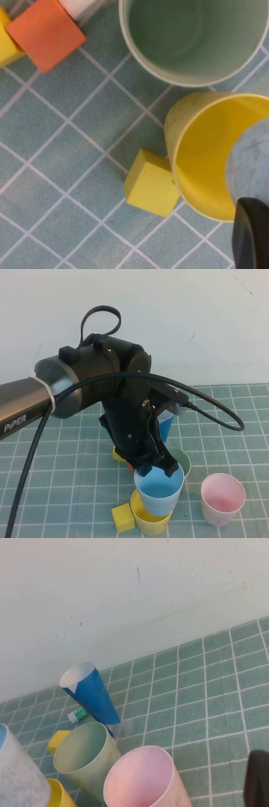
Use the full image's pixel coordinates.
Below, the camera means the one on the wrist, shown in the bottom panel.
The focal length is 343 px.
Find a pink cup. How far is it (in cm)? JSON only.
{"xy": [141, 783], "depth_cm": 39.1}
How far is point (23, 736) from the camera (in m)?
0.688
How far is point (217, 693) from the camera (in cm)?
52.4
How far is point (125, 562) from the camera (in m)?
0.591
